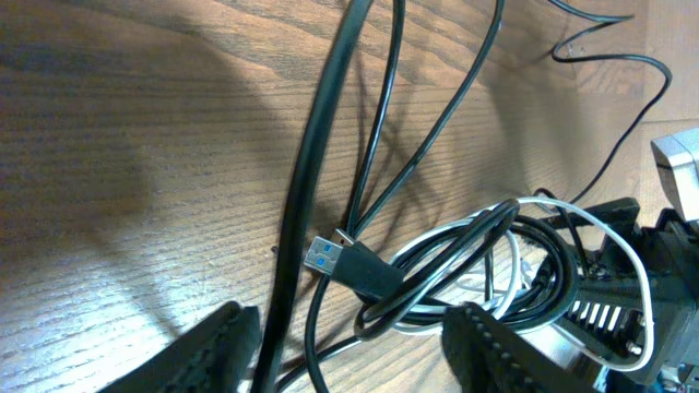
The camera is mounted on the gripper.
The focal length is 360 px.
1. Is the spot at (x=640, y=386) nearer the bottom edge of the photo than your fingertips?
yes
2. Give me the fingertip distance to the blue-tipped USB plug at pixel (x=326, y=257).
roughly 3.1 centimeters
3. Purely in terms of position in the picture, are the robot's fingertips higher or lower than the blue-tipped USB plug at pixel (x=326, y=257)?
lower
